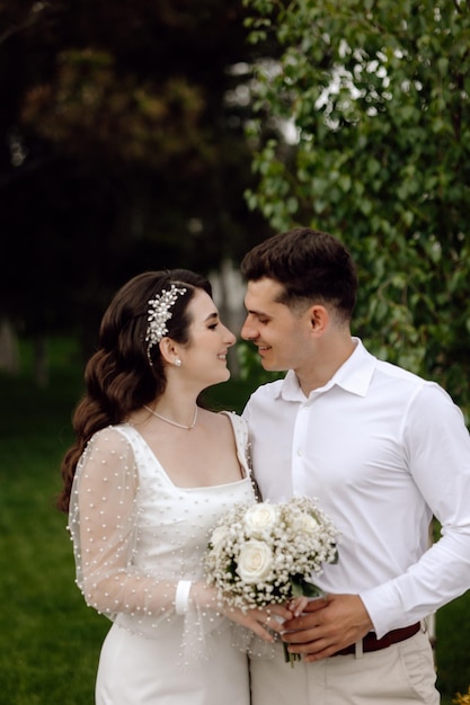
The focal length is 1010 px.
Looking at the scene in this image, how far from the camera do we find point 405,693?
298 cm

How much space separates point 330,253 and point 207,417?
757 mm

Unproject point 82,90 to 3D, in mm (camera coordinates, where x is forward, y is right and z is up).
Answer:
(10766, -1621, 2792)

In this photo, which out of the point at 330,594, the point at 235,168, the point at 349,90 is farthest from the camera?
the point at 235,168

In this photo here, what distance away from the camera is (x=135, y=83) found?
39.8ft

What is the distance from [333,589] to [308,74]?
9.63 ft

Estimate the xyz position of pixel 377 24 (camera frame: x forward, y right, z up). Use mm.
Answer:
(4848, 681, 1576)

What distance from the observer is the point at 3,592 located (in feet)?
25.6

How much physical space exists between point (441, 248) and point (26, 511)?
6.60 meters

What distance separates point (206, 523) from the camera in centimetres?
312

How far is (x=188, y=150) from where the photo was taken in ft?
42.7

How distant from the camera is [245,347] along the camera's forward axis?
5.30 metres

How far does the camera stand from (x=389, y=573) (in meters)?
2.95

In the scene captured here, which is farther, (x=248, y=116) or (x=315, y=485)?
(x=248, y=116)

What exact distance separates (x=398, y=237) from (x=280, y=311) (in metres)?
2.01

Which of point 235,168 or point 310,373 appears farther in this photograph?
point 235,168

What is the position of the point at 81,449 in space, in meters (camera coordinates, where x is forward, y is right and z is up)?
(3.23, -0.49, -0.31)

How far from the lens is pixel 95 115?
11055mm

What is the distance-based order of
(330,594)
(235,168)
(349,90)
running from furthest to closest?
(235,168), (349,90), (330,594)

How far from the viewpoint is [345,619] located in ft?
9.24

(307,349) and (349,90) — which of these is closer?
(307,349)

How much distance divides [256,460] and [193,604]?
555mm

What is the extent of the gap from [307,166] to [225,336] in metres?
2.17
